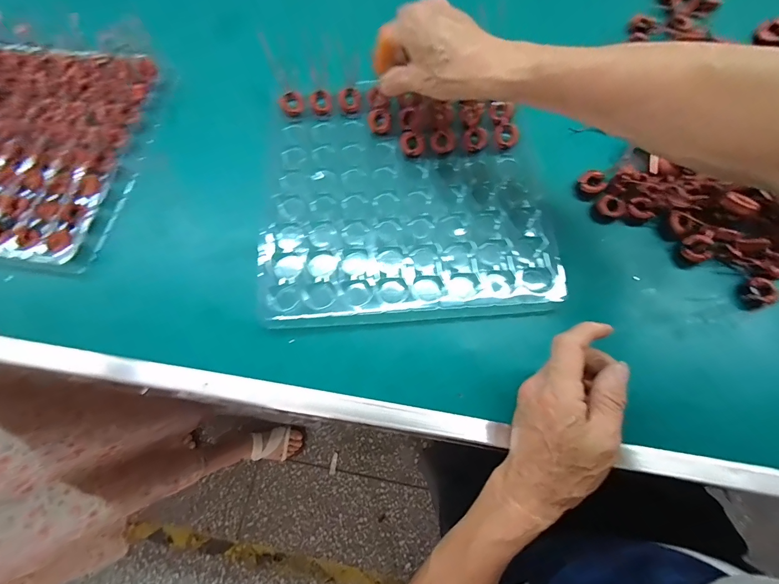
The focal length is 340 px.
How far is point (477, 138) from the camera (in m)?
0.370
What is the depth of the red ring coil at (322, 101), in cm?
39.6
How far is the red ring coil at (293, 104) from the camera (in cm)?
39.6
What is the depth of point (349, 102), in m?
0.399
